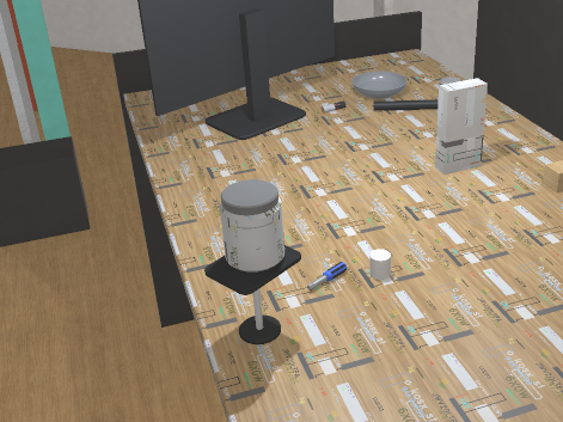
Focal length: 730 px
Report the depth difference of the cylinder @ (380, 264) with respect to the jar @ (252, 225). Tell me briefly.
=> Estimated 0.22 metres.
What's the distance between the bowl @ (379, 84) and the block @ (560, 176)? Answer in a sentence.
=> They're about 0.70 metres apart.
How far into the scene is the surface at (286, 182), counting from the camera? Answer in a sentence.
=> The surface at (286, 182) sits about 1.57 metres away.
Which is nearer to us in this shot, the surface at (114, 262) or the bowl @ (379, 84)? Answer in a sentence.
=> The bowl @ (379, 84) is in front.
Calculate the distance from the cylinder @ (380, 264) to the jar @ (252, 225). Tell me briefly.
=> Around 0.31 metres, point to point.
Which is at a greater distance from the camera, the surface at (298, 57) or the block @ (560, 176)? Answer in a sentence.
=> The more distant is the surface at (298, 57).
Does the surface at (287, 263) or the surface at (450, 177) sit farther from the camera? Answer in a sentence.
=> The surface at (450, 177) is more distant.
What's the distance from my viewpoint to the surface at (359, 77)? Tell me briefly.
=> Around 2.00 metres.
